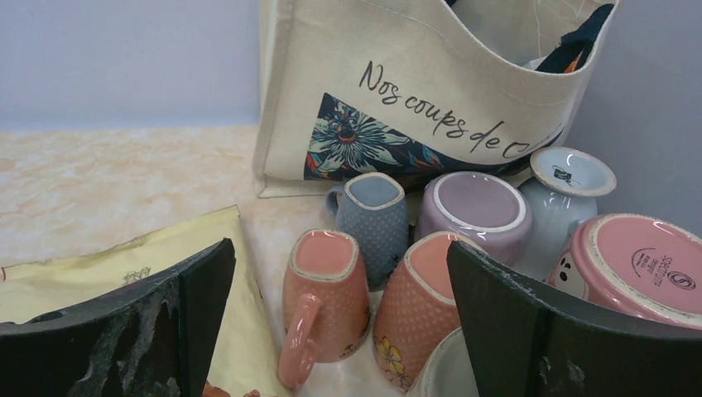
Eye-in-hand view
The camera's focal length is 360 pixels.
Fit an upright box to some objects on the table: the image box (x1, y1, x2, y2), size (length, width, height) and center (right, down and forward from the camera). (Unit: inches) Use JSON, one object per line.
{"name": "pink mug", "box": [279, 229, 370, 388], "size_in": [3.0, 2.1, 3.5], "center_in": [-1.0, 3.2, 9.8]}

